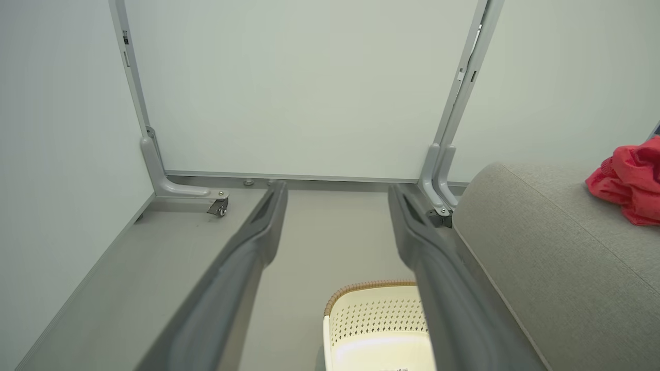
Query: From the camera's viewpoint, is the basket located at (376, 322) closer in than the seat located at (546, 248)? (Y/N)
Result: N
